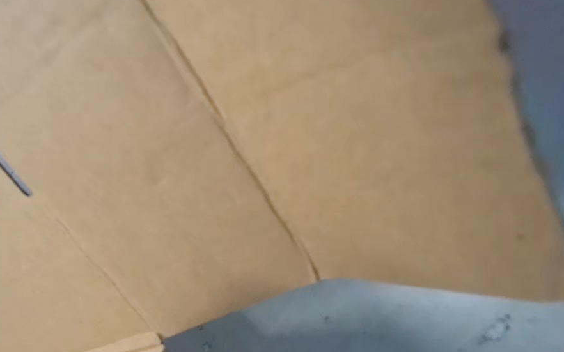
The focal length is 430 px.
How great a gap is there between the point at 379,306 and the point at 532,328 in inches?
1.34

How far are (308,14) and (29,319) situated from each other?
11.7 centimetres

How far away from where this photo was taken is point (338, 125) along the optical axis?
0.08 meters

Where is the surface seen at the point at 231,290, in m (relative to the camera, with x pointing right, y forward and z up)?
(-0.013, 0.107, -0.027)

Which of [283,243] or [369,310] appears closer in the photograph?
[283,243]

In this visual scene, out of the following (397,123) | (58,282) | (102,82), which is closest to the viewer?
(397,123)

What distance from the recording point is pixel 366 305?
13.2cm

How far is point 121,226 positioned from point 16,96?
0.04 m

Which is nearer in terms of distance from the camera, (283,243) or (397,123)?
(397,123)

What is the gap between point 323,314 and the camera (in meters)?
0.14

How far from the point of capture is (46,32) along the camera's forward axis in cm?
7.9

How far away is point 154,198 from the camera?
9.6 centimetres

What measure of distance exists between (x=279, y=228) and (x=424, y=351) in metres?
0.06

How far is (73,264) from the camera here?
0.356ft

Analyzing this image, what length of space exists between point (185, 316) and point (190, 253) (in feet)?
0.07

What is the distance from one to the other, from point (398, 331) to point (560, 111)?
6.7 cm

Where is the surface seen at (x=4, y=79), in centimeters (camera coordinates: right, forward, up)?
(-5.9, 8.6, 2.0)

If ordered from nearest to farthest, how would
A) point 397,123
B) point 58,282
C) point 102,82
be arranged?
point 397,123 < point 102,82 < point 58,282

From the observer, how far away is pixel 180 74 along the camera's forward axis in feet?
0.26

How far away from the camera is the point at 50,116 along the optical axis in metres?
0.09

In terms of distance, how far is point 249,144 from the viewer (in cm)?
8.4

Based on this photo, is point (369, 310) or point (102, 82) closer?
point (102, 82)

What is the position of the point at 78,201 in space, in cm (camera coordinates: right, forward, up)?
(-5.0, 9.9, -0.6)
